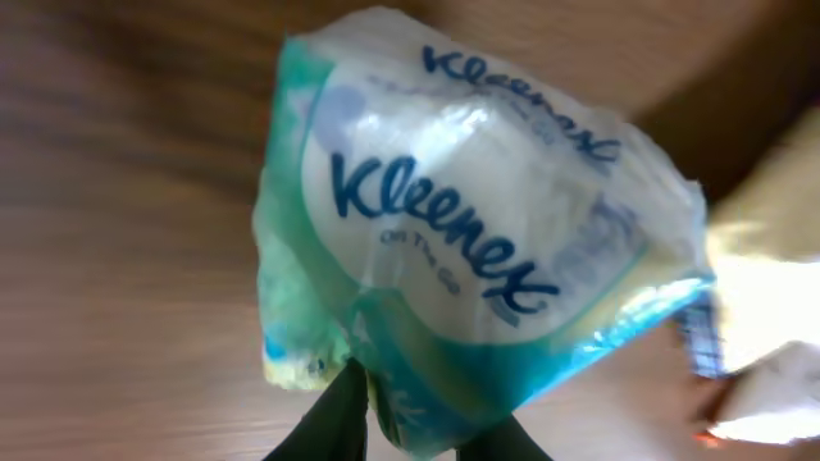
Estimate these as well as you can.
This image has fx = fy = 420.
(1) Are my fingertips within 10 centimeters of the Kleenex tissue pack?
a) No
b) Yes
Solution: b
